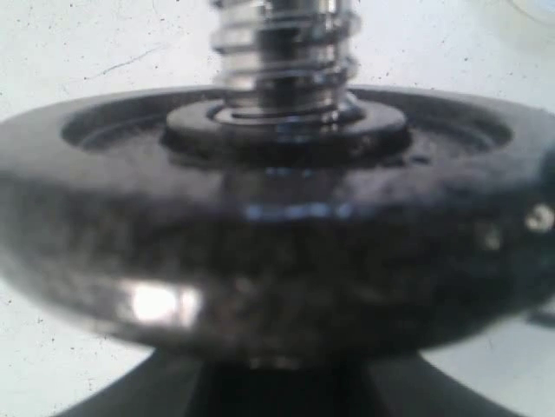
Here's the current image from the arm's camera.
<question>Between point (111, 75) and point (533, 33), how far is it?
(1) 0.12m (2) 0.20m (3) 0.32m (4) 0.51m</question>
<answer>2</answer>
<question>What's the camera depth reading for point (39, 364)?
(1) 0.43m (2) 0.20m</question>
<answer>2</answer>
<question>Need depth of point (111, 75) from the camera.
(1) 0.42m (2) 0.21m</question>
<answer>2</answer>
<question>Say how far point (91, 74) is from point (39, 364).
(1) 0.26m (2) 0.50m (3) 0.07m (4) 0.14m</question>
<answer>4</answer>
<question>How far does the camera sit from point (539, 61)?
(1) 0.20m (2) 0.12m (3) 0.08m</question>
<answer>1</answer>
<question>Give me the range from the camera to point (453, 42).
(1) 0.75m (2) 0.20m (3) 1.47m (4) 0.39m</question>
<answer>2</answer>
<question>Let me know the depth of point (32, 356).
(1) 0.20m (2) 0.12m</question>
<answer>1</answer>
